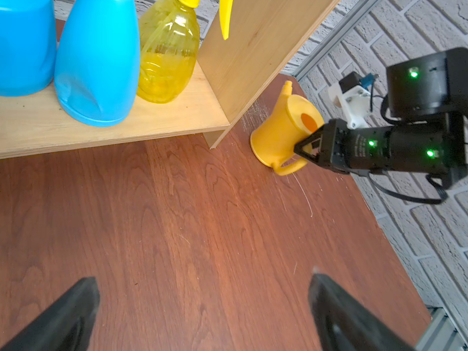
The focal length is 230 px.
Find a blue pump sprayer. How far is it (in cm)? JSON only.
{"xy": [97, 55], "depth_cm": 20.1}
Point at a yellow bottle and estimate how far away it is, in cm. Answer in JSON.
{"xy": [169, 26], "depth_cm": 25.7}
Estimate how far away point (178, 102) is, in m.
0.349
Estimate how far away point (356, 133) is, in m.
0.328
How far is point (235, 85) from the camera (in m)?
0.365
